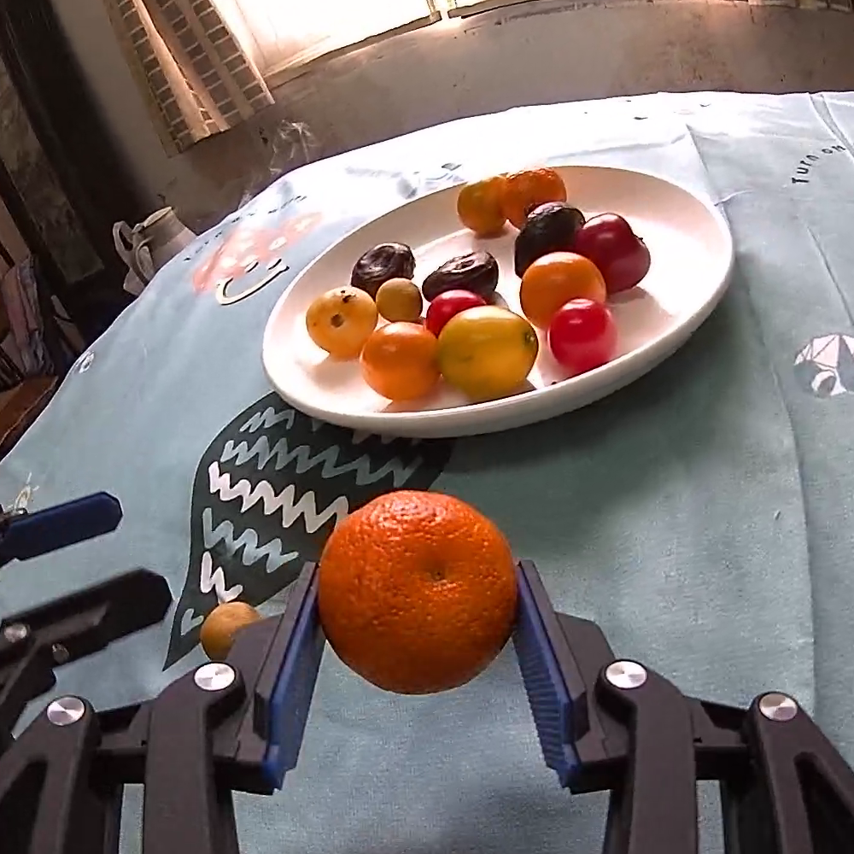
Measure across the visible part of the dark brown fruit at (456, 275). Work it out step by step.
Actual span ≈ 3.7 cm
Endpoints: (428, 275), (498, 275)
Span in the image = 498 - 428 = 70 px
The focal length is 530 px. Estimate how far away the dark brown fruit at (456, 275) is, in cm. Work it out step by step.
Distance = focal length · actual span / span in the image = 530 · 3.7 / 70 = 28.0 cm
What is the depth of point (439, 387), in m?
0.230
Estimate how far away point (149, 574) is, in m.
0.136
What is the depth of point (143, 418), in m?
0.334
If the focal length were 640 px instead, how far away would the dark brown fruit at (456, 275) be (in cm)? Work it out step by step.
Distance = focal length · actual span / span in the image = 640 · 3.7 / 70 = 33.8 cm
